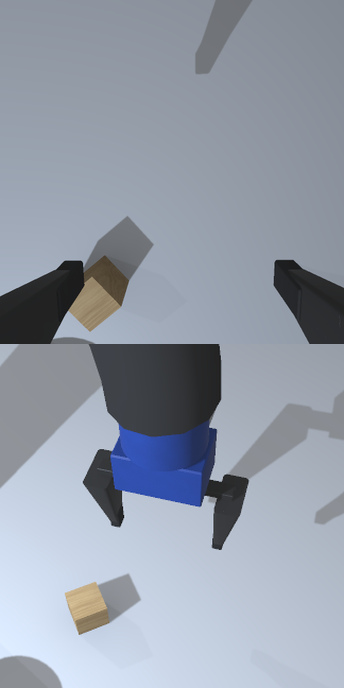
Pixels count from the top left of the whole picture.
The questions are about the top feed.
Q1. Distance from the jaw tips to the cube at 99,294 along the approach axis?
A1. About 0.053m, forward only.

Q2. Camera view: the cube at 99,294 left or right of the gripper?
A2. The cube at 99,294? left.

